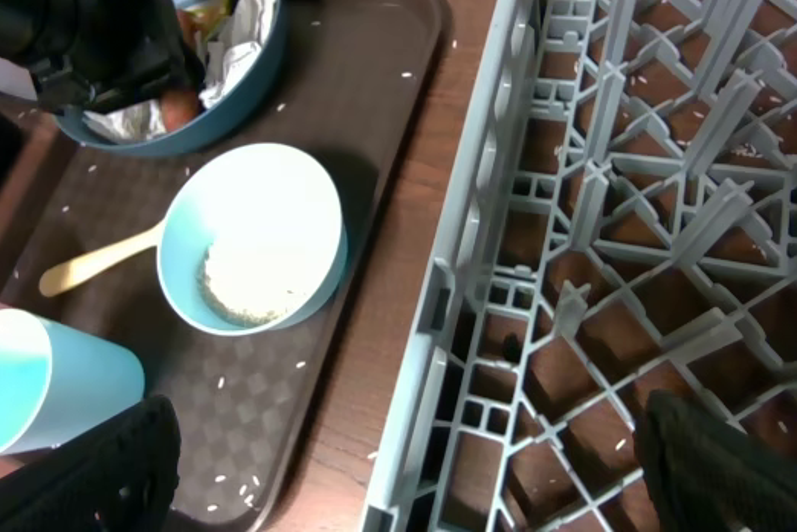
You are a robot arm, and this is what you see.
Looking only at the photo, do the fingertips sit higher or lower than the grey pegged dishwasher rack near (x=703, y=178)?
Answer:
lower
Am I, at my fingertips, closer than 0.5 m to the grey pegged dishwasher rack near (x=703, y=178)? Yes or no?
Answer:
yes
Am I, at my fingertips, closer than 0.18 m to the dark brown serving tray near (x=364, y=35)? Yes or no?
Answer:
no
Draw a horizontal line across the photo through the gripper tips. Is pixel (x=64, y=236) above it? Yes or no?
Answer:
yes
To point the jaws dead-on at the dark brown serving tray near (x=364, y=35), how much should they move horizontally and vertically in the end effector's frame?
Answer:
left 0.029 m / up 0.066 m
